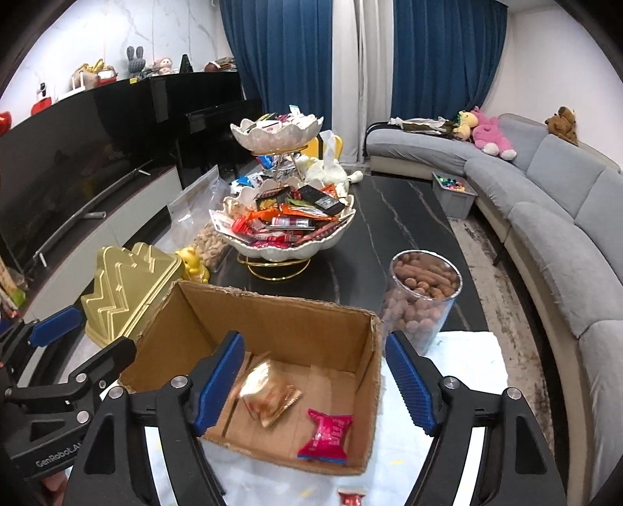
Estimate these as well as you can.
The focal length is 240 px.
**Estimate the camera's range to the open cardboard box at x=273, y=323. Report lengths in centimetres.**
~26.2 cm

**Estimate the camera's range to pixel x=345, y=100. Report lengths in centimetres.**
~187.4 cm

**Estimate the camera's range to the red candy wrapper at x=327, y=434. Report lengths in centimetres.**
~22.6 cm

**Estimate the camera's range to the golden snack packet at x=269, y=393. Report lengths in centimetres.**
~25.6 cm

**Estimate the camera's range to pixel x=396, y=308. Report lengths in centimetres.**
~28.3 cm

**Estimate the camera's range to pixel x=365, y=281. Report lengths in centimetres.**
~46.2 cm

